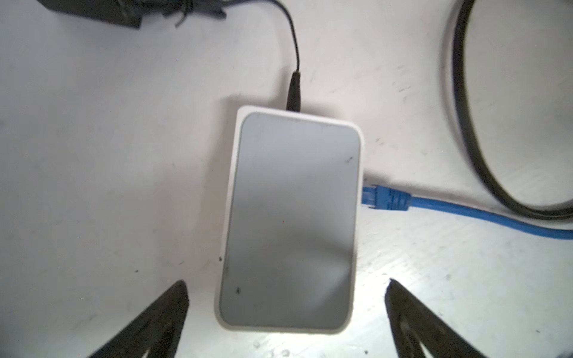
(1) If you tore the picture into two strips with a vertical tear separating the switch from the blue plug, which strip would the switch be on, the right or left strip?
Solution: left
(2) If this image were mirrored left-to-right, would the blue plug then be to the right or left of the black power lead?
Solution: left
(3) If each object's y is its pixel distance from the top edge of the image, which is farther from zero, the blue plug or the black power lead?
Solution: the blue plug
